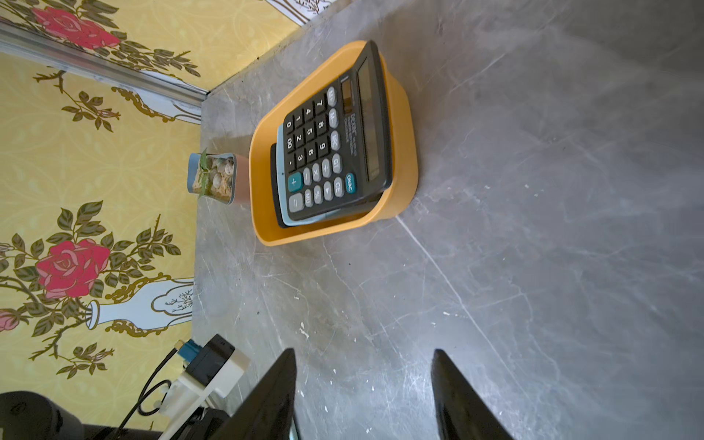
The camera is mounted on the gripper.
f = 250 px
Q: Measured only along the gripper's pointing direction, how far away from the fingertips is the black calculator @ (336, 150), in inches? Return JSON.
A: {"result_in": 7.1}
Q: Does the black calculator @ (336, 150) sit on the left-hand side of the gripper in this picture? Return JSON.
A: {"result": true}
